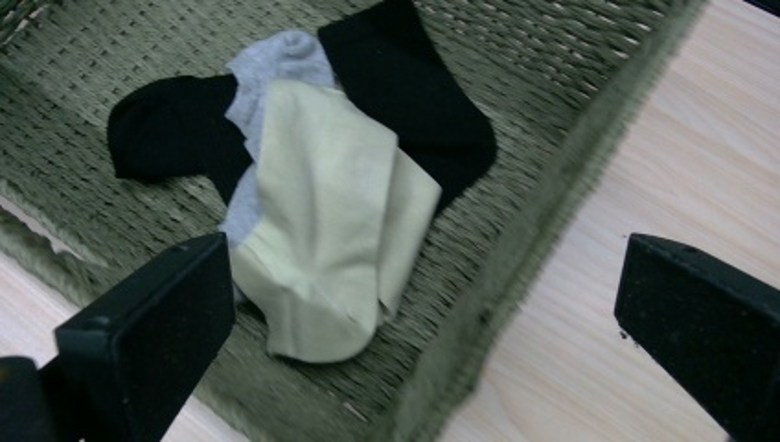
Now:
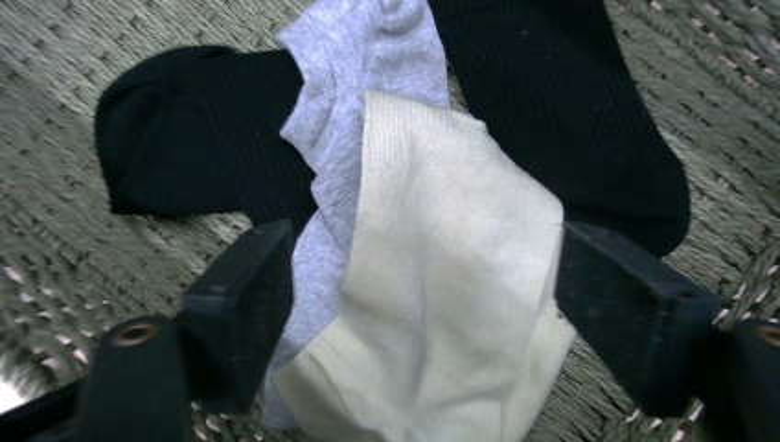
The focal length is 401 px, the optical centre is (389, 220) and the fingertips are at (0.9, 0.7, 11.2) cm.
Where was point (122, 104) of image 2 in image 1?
[126, 114]
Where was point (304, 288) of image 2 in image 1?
[241, 204]
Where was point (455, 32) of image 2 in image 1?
[336, 55]
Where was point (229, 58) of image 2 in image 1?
[195, 81]
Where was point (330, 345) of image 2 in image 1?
[258, 236]
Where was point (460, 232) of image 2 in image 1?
[330, 152]
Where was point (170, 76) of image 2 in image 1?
[157, 94]
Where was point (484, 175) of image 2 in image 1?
[342, 117]
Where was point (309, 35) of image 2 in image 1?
[242, 61]
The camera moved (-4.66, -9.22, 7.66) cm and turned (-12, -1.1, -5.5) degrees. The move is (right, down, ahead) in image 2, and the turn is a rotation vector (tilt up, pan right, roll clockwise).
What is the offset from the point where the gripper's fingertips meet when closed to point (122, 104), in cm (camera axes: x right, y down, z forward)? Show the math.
Same point in image 1: (126, 114)
Lens distortion: small
Corrected for the turn = (126, 114) rotated by (12, 1.1, 5.5) degrees = (130, -8)
Shift in y = -8 - 104 = -112 px
Pixels from centre = -8 - 220 = -228 px
Depth = (focal length · move down - pixels from centre · move ahead) / shift = (401 · (-9.22) - (-228) · 7.66) / (-112) = (-3697.22 - (-1746.48)) / (-112) = -1950.74 / (-112) = 17.4 cm
Right of the camera = (x - centre x) · depth / focal length = (122 - 389) · 17.4 / 401 = -11.6 cm
Down from the camera = (y - centre y) · depth / focal length = (104 - 220) · 17.4 / 401 = -5.0 cm
From the fingertips = (right, down, depth) - fingertips = (-11.6, -5.0, 17.4) - (0.9, 0.7, 11.2) = (-12.5, -5.7, 6.2) cm
Would closing now pinch that exact spot? no
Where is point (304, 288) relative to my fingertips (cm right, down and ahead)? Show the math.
Same point in image 1: (241, 204)
Lens distortion: small
Corrected for the turn = (241, 204) rotated by (12, 1.1, 5.5) degrees = (251, 104)
Shift in y = 104 - 288 = -184 px
Pixels from centre = 104 - 220 = -116 px
Depth = (focal length · move down - pixels from centre · move ahead) / shift = (401 · (-9.22) - (-116) · 7.66) / (-184) = (-3697.22 - (-888.56)) / (-184) = -2808.66 / (-184) = 15.3 cm
Right of the camera = (x - centre x) · depth / focal length = (304 - 389) · 15.3 / 401 = -3.2 cm
Down from the camera = (y - centre y) · depth / focal length = (288 - 220) · 15.3 / 401 = 2.6 cm
From the fingertips = (right, down, depth) - fingertips = (-3.2, 2.6, 15.3) - (0.9, 0.7, 11.2) = (-4.1, 1.9, 4.1) cm
Would closing now pinch that exact spot? no
